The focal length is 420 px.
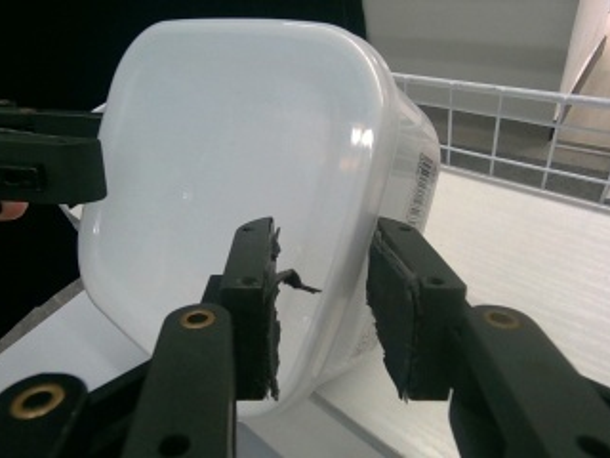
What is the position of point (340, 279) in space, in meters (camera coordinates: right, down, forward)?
(0.008, 0.012, 0.101)

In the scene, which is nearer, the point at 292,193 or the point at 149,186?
the point at 292,193

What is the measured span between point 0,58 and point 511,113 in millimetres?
1648

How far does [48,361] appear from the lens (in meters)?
0.449

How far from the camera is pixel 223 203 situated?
14.2 cm

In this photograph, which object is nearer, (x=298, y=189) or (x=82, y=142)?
(x=298, y=189)

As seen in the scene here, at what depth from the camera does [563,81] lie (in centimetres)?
145.3

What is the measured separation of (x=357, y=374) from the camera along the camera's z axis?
16.1cm

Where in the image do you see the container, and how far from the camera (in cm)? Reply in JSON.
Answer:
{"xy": [246, 144], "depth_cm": 13.3}

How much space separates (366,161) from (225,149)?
0.198 ft

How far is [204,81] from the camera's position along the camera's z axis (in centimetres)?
14.5

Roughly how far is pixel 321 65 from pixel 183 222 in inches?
3.19

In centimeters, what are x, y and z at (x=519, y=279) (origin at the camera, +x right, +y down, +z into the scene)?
(9.2, 2.2, 18.2)

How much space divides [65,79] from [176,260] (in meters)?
1.068

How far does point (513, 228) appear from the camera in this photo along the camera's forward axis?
20.4 cm

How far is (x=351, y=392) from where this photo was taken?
157mm

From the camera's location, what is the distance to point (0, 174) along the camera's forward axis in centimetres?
13.8

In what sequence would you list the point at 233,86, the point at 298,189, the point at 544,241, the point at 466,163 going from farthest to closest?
1. the point at 466,163
2. the point at 544,241
3. the point at 233,86
4. the point at 298,189
